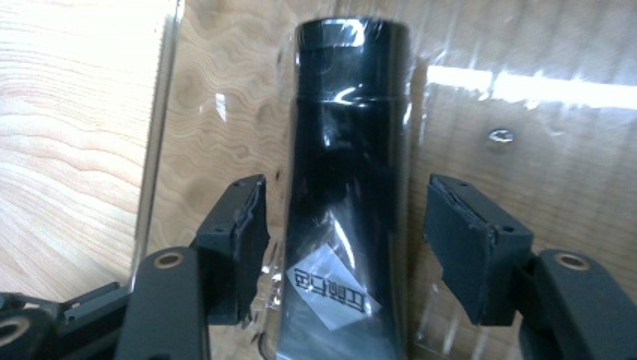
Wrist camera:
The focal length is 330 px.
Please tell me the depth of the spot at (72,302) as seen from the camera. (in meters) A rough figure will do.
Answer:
0.17
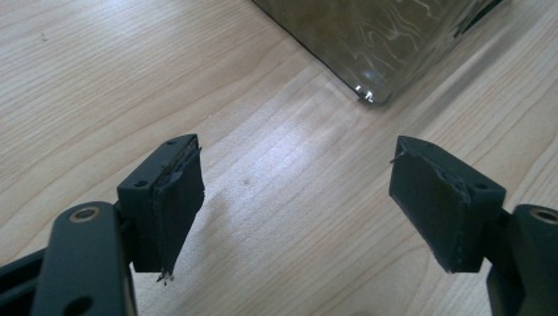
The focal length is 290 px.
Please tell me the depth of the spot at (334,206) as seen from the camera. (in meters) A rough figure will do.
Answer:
0.13
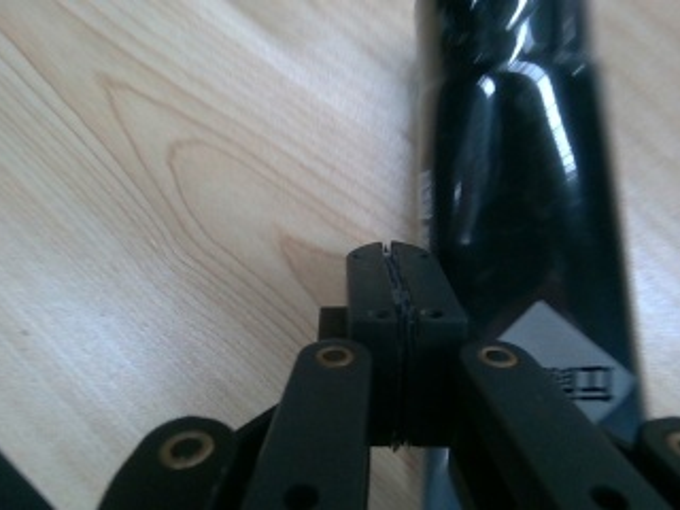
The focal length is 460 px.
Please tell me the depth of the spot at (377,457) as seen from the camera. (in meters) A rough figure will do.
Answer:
0.12
